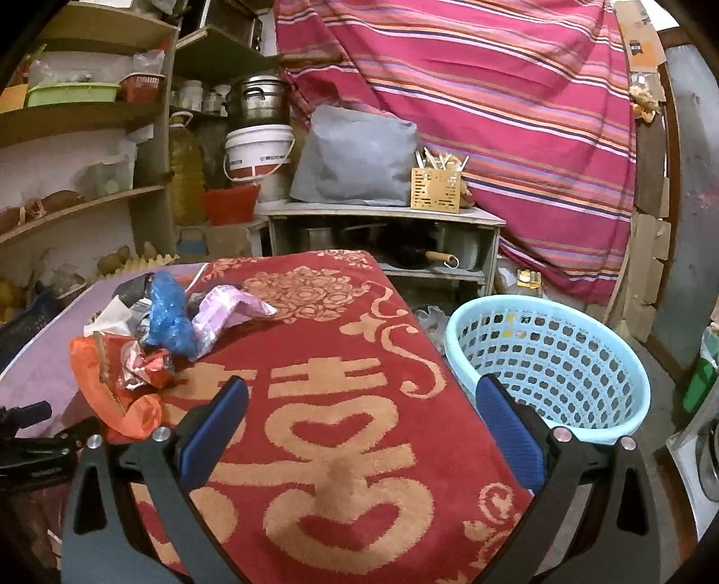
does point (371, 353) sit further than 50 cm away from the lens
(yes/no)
no
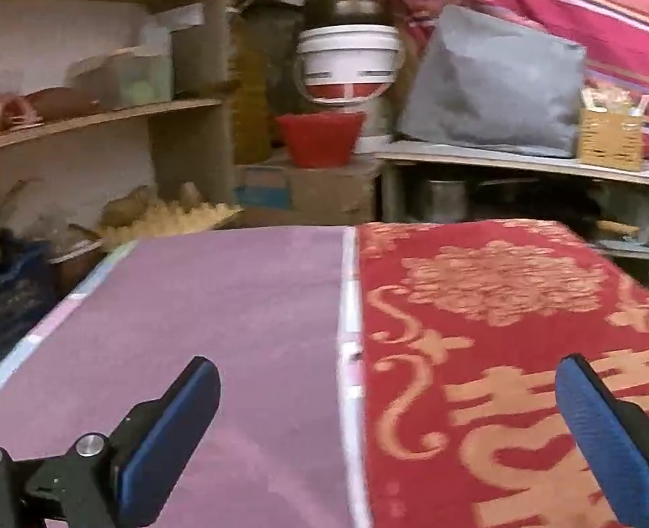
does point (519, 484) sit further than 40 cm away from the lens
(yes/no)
no
